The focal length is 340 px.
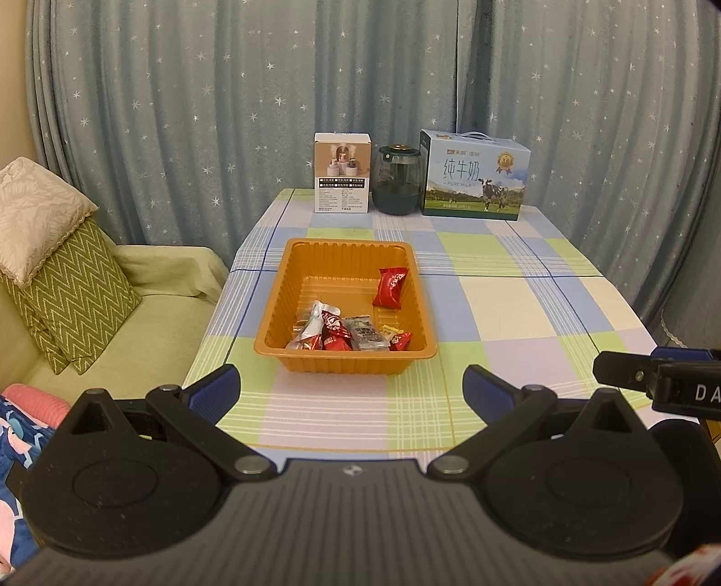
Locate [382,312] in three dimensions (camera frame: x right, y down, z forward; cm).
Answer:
(3.5, 3.0, 54.0)

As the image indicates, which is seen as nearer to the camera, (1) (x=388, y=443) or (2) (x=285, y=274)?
(1) (x=388, y=443)

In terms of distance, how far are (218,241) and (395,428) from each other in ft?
3.238

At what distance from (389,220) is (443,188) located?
15.9 centimetres

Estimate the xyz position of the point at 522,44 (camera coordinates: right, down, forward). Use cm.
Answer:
(48.5, -72.9, 71.6)

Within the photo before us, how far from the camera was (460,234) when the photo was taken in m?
0.764

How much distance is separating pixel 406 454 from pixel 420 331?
0.507ft

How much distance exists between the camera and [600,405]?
70 mm

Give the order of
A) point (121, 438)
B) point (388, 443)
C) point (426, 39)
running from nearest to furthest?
1. point (121, 438)
2. point (388, 443)
3. point (426, 39)

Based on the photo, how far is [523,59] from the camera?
0.746 meters

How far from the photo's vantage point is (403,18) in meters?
0.731

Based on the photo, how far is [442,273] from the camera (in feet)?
2.071

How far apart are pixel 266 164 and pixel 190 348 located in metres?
0.599

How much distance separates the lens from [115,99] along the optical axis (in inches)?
29.95

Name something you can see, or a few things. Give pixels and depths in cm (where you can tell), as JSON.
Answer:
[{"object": "milk carton", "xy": [474, 177], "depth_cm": 78.1}, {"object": "dark glass jar", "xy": [397, 181]}, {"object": "small white box", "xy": [342, 174], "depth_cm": 77.1}, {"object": "green sofa", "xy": [170, 279], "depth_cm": 102.8}]

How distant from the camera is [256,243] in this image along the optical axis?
27.25 inches

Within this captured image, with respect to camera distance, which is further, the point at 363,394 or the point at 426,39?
the point at 426,39

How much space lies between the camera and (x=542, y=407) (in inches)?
3.13
